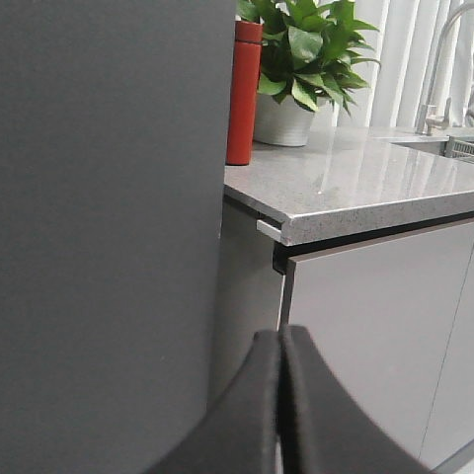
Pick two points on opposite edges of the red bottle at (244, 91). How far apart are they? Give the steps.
Actual span ≈ 22.9 cm
Edges: (239, 164), (249, 22)
Span in pixels = √((249 − 239)² + (164 − 22)²) = 142 px
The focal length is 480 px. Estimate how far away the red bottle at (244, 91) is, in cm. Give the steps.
Depth = focal length × actual span / span in pixels = 480 × 22.9 / 142 = 77.4 cm
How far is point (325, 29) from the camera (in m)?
0.97
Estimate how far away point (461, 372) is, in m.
1.13
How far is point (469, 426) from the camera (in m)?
1.27
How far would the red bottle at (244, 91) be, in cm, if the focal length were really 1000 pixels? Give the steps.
Depth = focal length × actual span / span in pixels = 1000 × 22.9 / 142 = 161.3 cm
